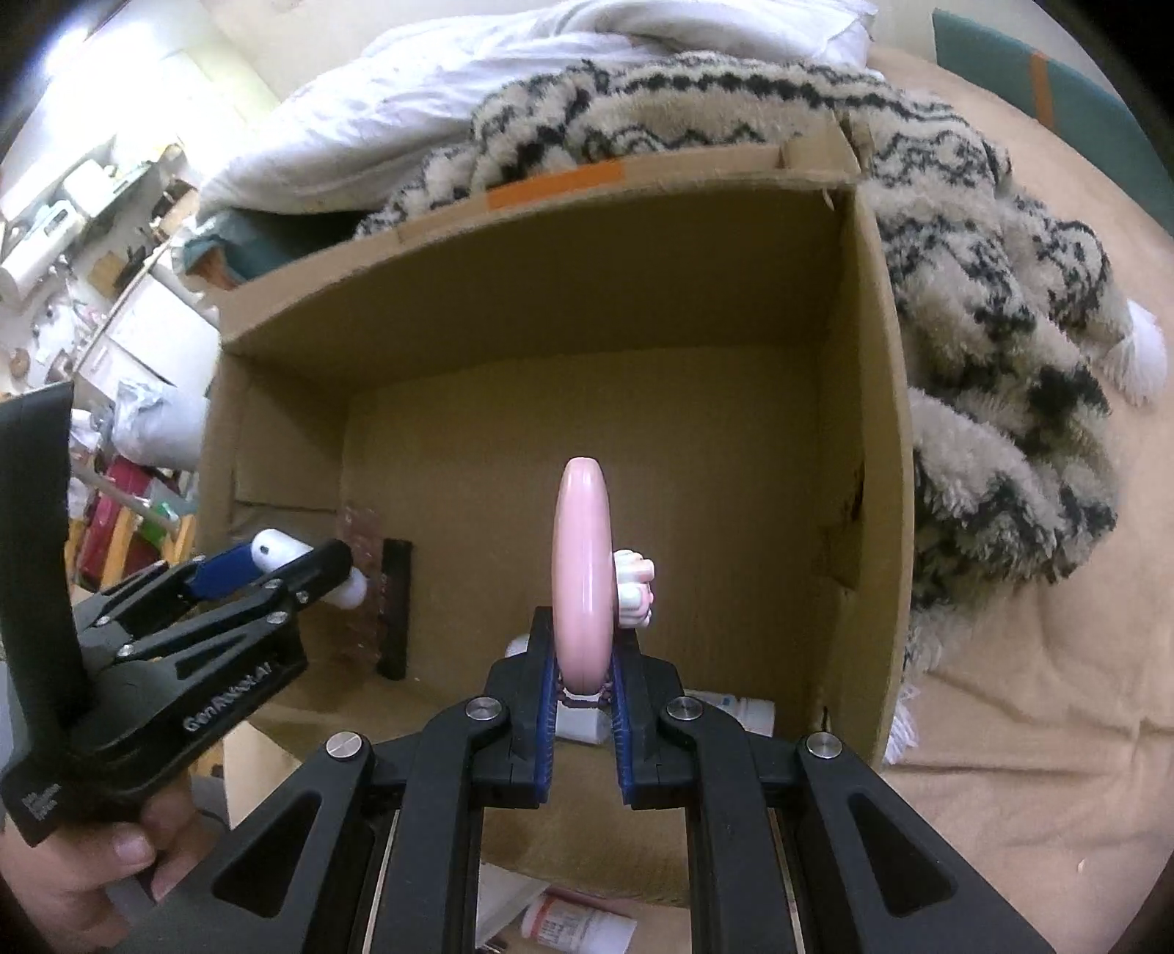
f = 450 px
the box at (682,319) ↔ the pink disc at (580,564) distance: 116 mm.
sensor-to-pink disc distance: 97 mm.
width of the pink disc in scene: 14 mm.
depth reading for the box at (682,319): 164 mm.
